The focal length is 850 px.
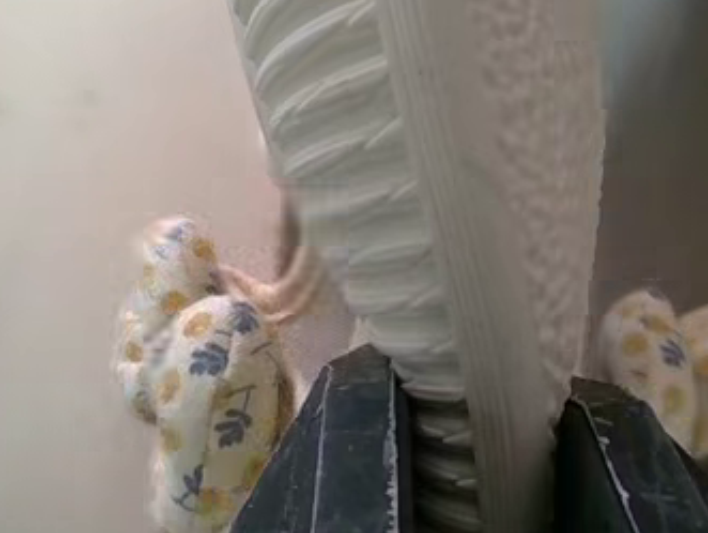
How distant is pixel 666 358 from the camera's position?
14.5cm

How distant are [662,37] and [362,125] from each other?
5.74 inches

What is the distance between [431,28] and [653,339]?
9.5cm

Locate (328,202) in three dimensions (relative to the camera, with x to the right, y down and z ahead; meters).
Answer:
(-0.002, -0.006, 0.078)

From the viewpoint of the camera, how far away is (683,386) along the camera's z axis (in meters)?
0.143

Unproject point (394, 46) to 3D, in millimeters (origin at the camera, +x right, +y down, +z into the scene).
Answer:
(3, -18, 70)

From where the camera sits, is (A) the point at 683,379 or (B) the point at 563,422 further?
(A) the point at 683,379

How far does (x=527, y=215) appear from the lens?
0.247 feet

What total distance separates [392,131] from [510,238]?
0.014 meters

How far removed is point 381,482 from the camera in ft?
0.219

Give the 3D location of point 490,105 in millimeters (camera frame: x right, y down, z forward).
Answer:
(12, -14, 72)

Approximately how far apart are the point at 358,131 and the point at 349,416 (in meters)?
0.025

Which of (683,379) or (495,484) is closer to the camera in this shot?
(495,484)

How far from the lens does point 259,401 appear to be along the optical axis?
0.466 ft

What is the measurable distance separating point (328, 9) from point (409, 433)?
0.039m

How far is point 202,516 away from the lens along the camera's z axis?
14.3 centimetres

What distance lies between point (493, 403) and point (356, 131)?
27mm

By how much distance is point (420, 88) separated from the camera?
7.0 centimetres

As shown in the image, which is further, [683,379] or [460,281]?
[683,379]

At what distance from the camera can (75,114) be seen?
279 mm

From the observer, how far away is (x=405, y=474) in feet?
0.223
